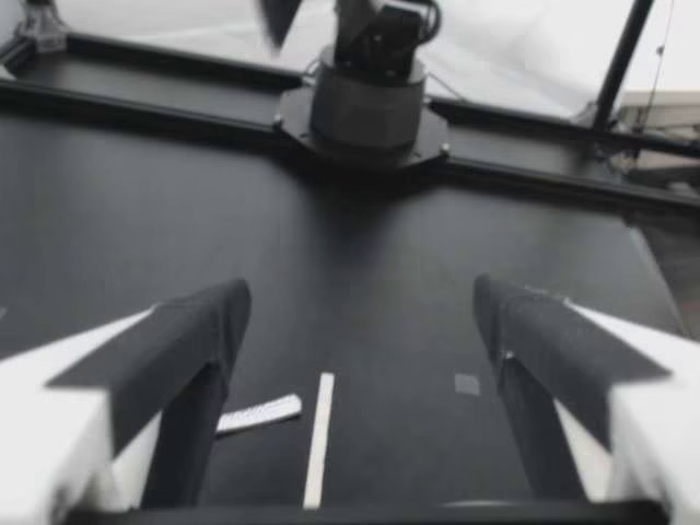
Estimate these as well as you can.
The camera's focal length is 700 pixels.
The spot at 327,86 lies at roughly 669 mm from the camera.
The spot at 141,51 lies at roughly 812 mm from the camera.
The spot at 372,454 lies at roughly 412 mm from the camera.
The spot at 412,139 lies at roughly 707 mm from the camera.
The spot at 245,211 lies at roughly 597 mm from the camera.
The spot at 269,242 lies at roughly 567 mm from the camera.
